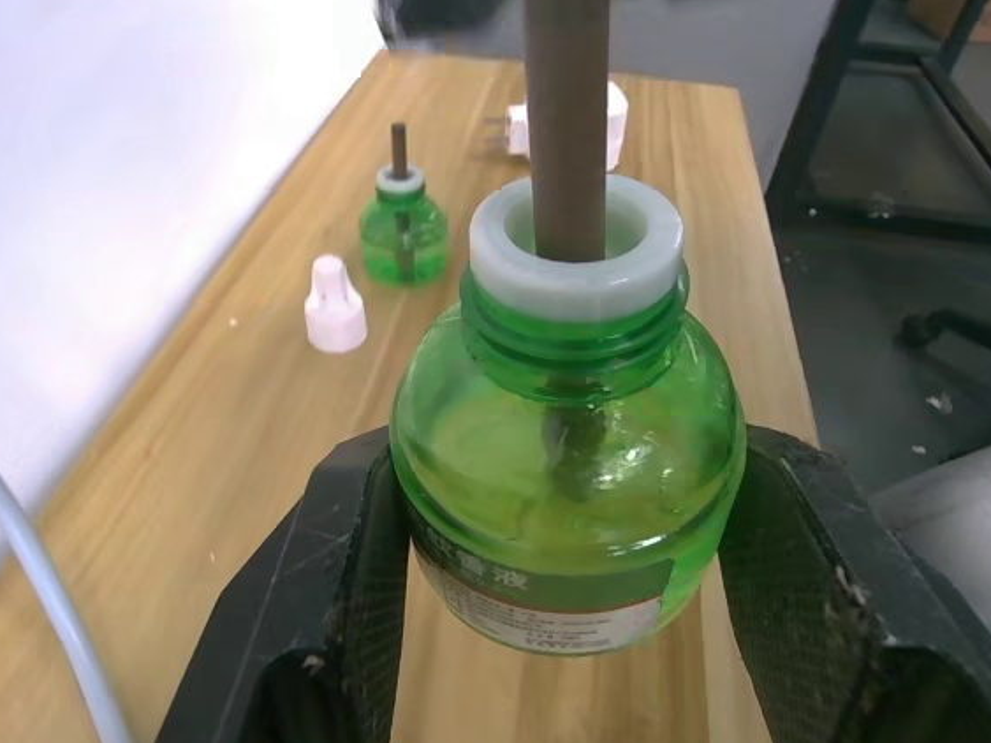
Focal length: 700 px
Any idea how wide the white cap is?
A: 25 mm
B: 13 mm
A
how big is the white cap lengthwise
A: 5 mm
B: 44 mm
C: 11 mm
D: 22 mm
B
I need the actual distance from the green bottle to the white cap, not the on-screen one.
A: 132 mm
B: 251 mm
B
